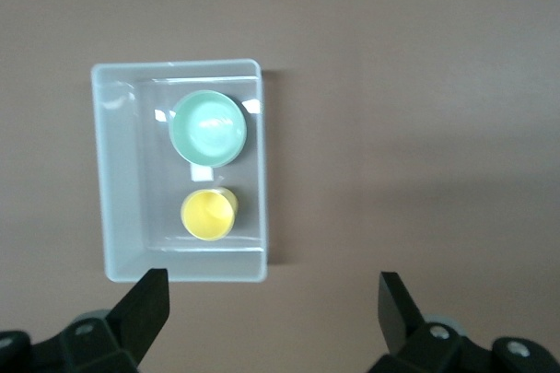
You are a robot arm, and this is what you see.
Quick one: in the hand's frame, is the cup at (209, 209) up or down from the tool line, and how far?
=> 6.2 centimeters down
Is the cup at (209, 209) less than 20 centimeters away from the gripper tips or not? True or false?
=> false
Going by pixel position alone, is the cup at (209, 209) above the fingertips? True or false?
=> true
